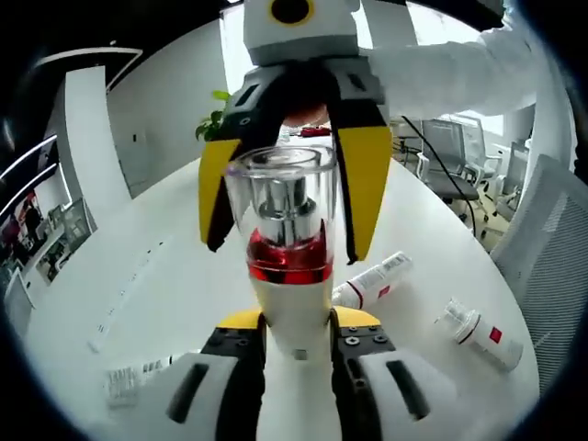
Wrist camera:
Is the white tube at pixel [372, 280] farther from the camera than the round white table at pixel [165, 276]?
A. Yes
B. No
B
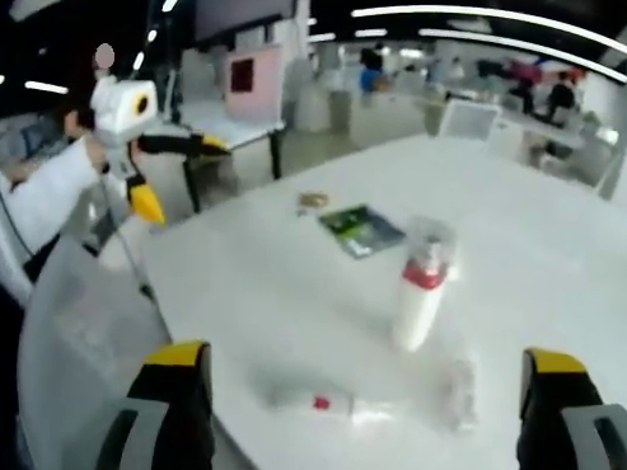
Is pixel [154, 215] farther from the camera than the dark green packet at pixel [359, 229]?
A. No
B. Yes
A
